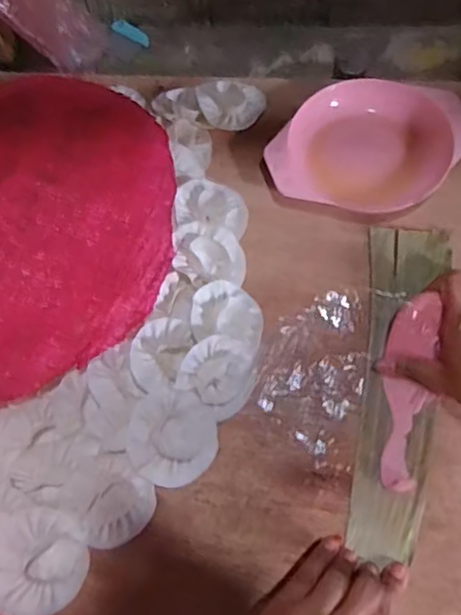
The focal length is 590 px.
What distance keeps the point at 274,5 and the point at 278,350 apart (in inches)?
18.91

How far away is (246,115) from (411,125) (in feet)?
0.51

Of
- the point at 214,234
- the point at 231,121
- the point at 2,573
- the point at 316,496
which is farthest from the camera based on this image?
the point at 231,121

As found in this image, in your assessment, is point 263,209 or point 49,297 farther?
point 263,209

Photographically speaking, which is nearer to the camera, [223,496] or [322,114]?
[223,496]

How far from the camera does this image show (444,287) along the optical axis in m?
0.50

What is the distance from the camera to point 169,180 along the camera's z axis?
0.54m

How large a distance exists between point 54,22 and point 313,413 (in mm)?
539

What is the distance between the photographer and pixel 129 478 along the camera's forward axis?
464 mm

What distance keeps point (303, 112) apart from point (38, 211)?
0.890 feet

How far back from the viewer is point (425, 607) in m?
0.46

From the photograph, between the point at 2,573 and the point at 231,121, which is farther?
the point at 231,121

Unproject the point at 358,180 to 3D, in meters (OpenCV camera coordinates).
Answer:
(0.117, -0.121, 0.571)

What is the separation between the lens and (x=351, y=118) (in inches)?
22.47

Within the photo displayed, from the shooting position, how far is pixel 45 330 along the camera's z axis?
1.574 feet

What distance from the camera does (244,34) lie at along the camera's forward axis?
73.2 cm

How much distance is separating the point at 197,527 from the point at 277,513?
0.06 m

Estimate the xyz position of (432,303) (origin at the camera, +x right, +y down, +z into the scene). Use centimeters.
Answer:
(16.0, -0.6, 50.7)

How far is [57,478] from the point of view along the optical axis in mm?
462

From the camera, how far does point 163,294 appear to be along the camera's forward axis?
0.52 meters

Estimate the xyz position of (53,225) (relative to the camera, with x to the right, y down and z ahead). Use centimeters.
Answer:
(-16.2, -7.5, 51.7)

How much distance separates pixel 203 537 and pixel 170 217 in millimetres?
265

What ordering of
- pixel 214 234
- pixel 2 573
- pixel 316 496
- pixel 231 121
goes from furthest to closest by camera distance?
pixel 231 121
pixel 214 234
pixel 316 496
pixel 2 573
